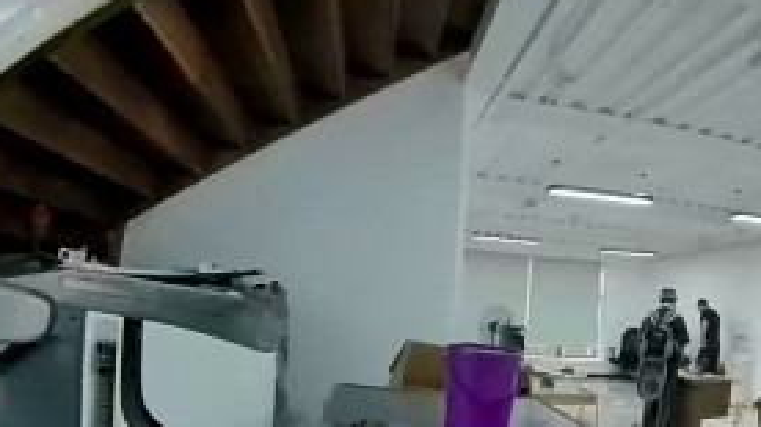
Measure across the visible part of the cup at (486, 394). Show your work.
Actual size ≈ 14.8 cm
Endpoints: (446, 393), (518, 396)
Size in the image = √((518 - 446)² + (396 - 393)²) = 72 px
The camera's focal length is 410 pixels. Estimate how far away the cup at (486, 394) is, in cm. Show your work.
Distance from the camera = focal length · actual size / size in the image = 410 · 14.8 / 72 = 84.3 cm
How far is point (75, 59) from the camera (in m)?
1.018
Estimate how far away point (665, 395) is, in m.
3.684
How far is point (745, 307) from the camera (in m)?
4.192
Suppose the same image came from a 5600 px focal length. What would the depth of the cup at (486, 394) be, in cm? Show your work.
Distance from the camera = focal length · actual size / size in the image = 5600 · 14.8 / 72 = 1151.1 cm
